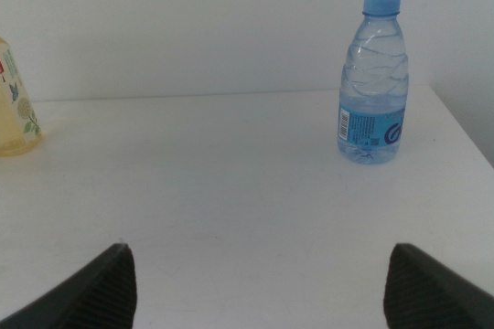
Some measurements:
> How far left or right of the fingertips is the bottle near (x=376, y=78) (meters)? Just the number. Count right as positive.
+0.124
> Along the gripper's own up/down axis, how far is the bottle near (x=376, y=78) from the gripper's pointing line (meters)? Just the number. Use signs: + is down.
-0.015
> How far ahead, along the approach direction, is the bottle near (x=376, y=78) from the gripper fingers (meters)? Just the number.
0.299
